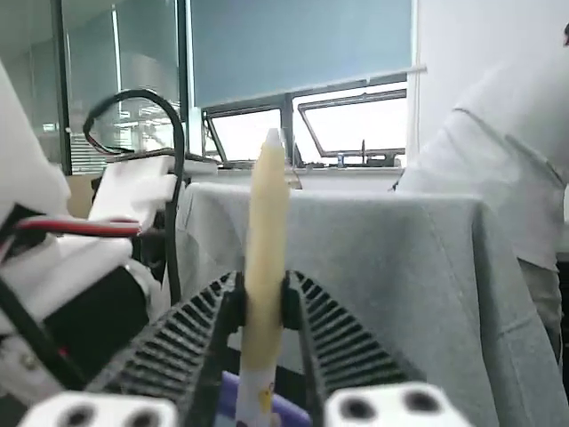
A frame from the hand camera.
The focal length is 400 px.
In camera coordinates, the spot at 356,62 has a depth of 2.12 m.
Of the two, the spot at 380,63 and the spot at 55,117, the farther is the spot at 55,117.
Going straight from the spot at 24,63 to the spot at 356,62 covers 2.01 m.
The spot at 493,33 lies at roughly 1.76 m from the camera.
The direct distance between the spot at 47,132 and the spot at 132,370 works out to 2.92 m.
